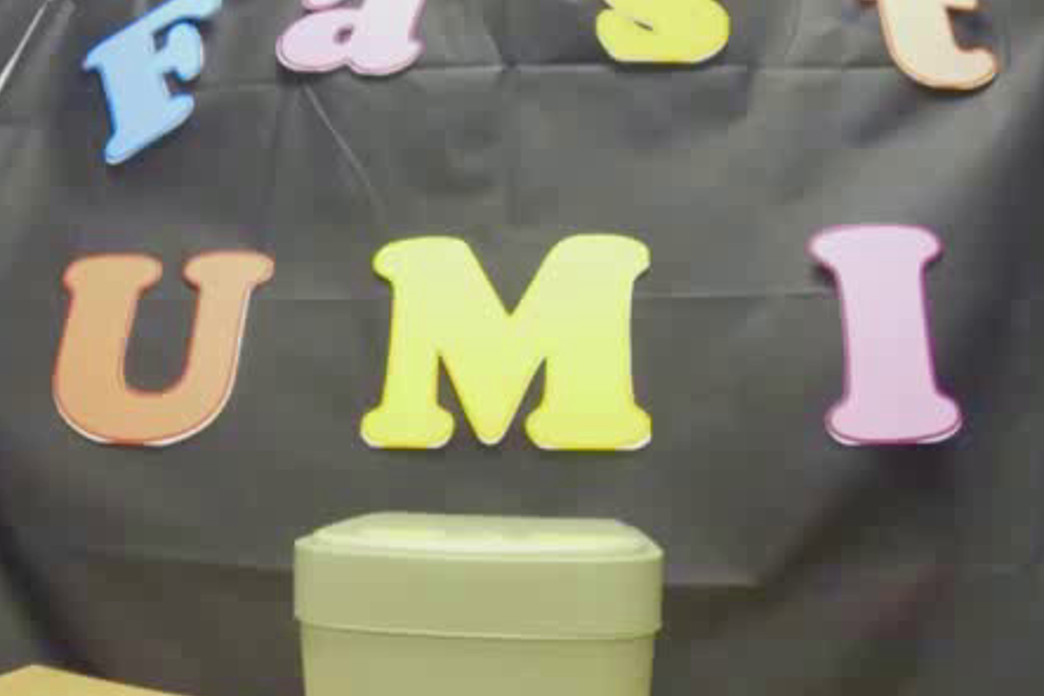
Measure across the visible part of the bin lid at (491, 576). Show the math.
True size ≈ 19.5 cm
Edges: (296, 569), (661, 583)
Size in pixels = √((661 − 296)² + (583 − 569)²) = 365 px
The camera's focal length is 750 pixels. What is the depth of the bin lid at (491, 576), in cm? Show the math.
Distance from the camera = focal length × true size ÷ size in pixels = 750 × 19.5 ÷ 365 = 40.1 cm
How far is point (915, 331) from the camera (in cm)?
80.8
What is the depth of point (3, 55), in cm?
87.6
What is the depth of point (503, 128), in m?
0.944
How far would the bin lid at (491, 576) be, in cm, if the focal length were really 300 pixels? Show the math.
Distance from the camera = focal length × true size ÷ size in pixels = 300 × 19.5 ÷ 365 = 16.0 cm
